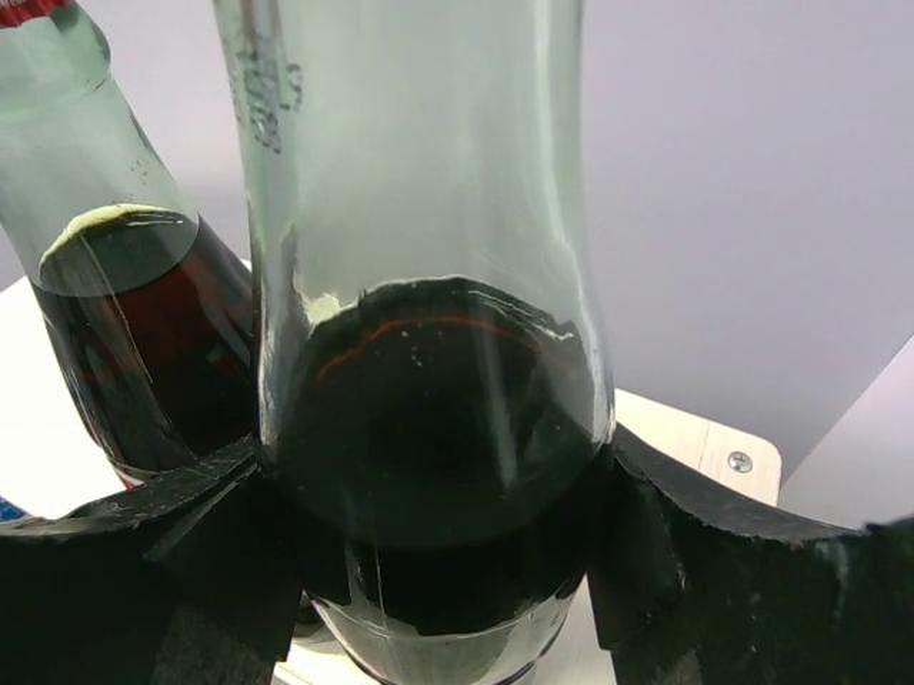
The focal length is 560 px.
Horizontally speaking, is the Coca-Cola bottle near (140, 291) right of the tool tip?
nope
